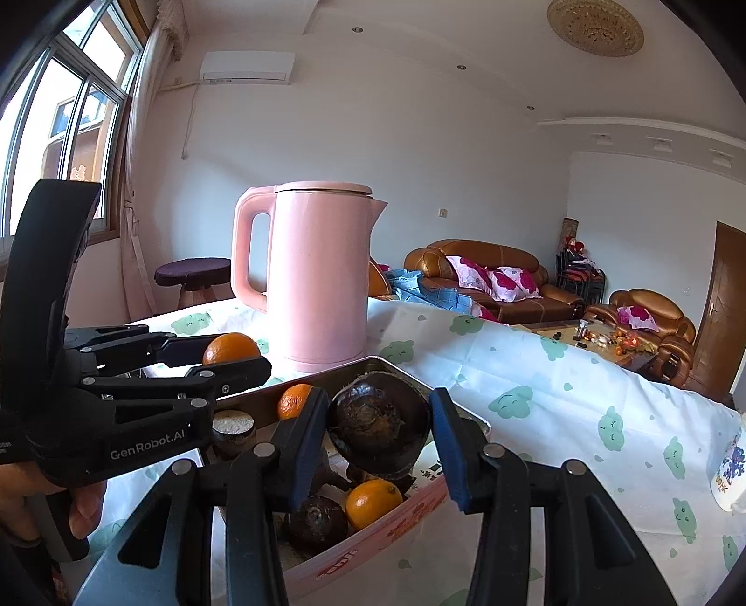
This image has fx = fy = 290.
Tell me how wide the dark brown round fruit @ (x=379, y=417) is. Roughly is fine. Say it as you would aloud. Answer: Four centimetres.
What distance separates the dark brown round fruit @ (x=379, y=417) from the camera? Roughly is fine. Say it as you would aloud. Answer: Eleven centimetres.
